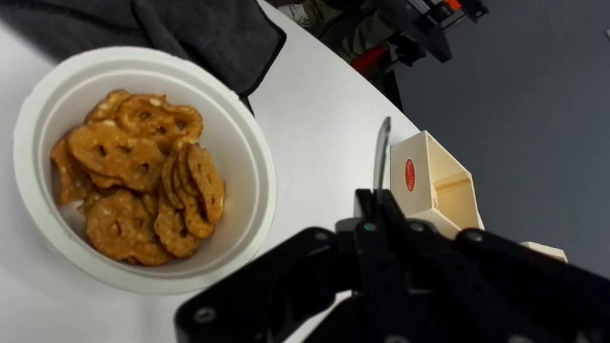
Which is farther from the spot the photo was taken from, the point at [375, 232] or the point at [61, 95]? The point at [61, 95].
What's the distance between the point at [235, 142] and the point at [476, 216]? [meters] The distance is about 0.401 m.
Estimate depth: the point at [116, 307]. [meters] The depth is 0.215 m.
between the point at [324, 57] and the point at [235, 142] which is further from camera The farther one is the point at [324, 57].
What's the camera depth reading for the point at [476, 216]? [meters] Roughly 0.512 m from the viewpoint.
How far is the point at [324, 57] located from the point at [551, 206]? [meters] I'd say 1.444 m.
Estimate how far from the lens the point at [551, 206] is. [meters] Looks like 1.479 m.
